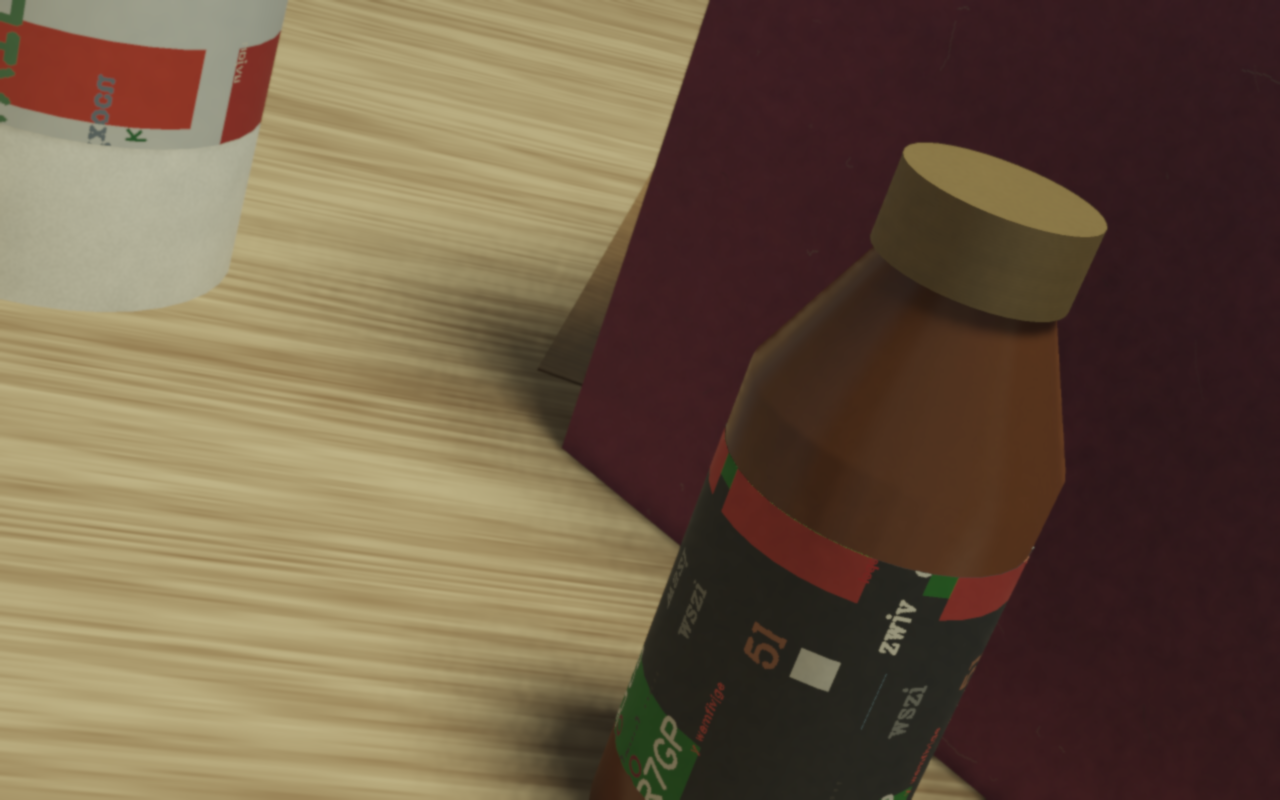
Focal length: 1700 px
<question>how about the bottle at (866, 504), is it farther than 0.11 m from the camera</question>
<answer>Yes</answer>
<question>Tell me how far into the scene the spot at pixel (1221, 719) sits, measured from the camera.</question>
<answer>Along the camera's viewing axis, the spot at pixel (1221, 719) is 0.284 m out.</answer>
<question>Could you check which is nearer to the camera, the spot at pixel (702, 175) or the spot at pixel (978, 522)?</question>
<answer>For the spot at pixel (702, 175) versus the spot at pixel (978, 522), closer to the camera is the spot at pixel (978, 522).</answer>
